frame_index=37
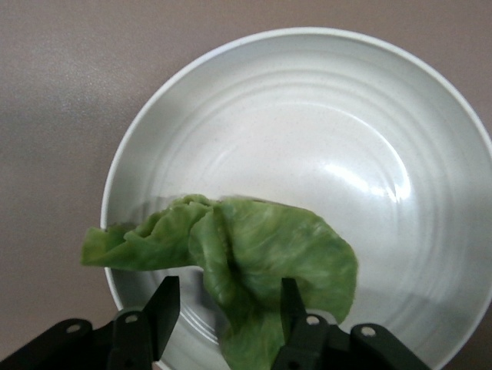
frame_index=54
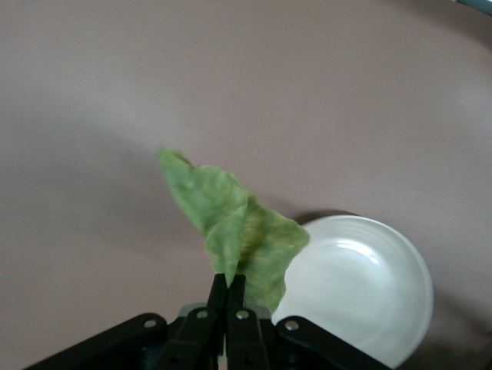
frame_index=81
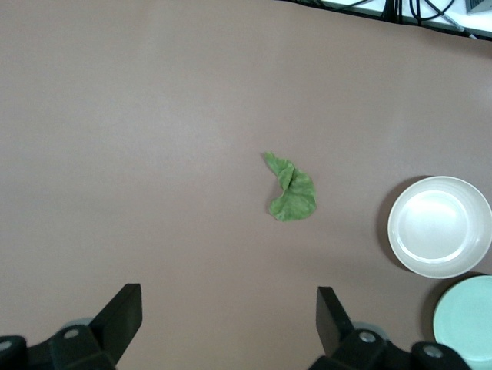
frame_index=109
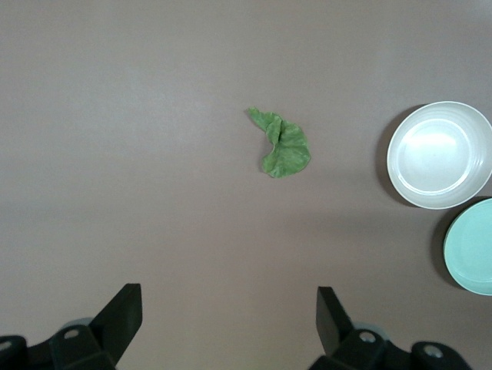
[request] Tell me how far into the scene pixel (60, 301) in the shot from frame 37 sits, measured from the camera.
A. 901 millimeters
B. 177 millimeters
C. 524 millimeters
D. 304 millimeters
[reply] B
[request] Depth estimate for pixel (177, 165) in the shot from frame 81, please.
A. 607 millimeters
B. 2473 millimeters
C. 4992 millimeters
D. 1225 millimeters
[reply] A
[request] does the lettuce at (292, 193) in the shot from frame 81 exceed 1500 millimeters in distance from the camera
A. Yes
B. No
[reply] B
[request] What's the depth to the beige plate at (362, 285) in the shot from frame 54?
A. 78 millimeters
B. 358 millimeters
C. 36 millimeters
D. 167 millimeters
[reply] B
